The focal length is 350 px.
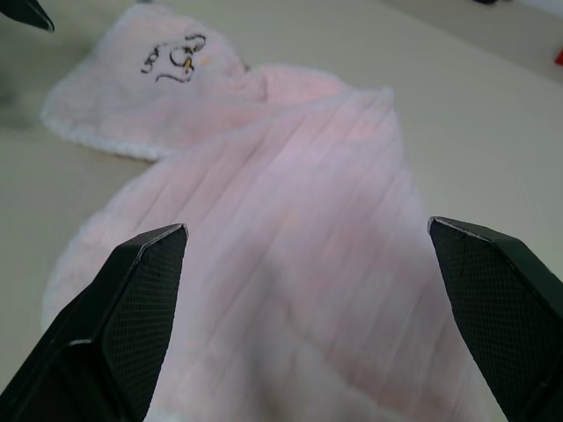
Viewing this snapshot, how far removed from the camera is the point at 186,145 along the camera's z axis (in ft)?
0.705

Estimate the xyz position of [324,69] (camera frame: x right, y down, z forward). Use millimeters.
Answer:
(40, -120, 292)

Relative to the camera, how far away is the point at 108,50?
0.292 metres

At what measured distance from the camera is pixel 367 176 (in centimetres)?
19.8

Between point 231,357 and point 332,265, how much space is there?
5.9 cm

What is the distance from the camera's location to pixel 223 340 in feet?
0.461

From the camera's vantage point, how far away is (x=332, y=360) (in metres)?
0.133

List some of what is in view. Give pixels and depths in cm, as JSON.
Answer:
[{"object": "towel", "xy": [290, 247], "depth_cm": 16.6}]

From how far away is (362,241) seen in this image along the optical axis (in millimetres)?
169

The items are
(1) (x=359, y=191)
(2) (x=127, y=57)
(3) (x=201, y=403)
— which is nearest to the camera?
(3) (x=201, y=403)

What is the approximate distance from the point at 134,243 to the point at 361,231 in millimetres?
120

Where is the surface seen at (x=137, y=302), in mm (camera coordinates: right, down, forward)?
(-27, 18, 68)

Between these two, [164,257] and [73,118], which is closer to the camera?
[164,257]

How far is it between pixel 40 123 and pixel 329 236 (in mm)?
204

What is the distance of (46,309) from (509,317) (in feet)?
0.548

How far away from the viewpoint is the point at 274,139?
20.7 cm

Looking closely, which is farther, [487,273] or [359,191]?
[359,191]

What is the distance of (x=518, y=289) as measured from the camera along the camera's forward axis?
2.57 inches
